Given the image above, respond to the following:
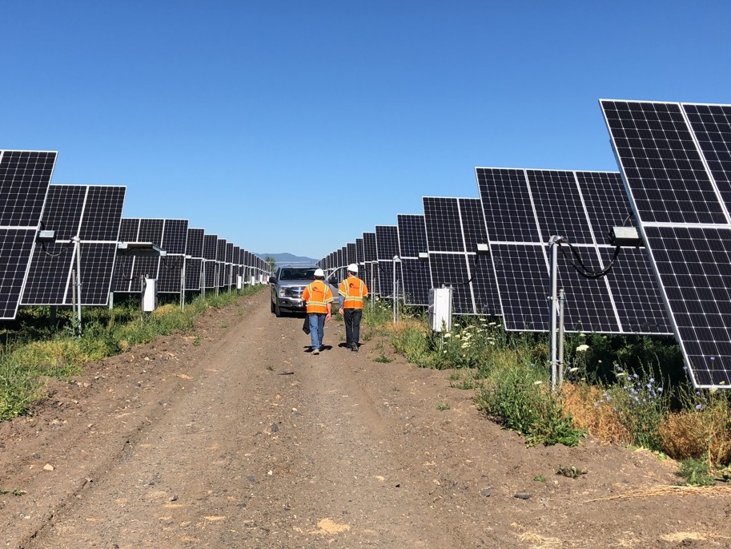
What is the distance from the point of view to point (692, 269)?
757 cm

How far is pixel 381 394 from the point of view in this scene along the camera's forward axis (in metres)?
10.6

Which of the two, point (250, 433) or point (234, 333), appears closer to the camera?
point (250, 433)

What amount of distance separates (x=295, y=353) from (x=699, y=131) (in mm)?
9790

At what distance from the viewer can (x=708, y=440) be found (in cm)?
624

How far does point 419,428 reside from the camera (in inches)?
326

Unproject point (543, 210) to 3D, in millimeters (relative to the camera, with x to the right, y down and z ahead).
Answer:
(4014, -1446, 15197)

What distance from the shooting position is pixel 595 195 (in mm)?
15904

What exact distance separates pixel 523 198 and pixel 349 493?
11059 millimetres

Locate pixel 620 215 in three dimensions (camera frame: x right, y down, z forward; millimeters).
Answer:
(5765, -1336, 15239)

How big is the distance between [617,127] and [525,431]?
4.90m

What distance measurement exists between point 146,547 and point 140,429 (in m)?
3.60

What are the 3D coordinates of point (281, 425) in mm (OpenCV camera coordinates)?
(-1070, 1911, 8381)

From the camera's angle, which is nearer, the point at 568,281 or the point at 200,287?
the point at 568,281

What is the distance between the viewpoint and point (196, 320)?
23484 millimetres

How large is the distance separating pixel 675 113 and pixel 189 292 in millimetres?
33385

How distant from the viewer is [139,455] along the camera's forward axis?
22.6 feet

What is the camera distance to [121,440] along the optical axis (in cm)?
747

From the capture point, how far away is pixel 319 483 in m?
6.10

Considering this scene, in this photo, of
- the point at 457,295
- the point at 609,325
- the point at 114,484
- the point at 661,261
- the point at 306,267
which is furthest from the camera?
the point at 306,267

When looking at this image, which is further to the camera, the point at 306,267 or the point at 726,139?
the point at 306,267

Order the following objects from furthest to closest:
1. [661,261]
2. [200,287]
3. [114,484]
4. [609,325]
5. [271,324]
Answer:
[200,287] → [271,324] → [609,325] → [661,261] → [114,484]

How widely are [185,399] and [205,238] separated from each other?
34543 mm
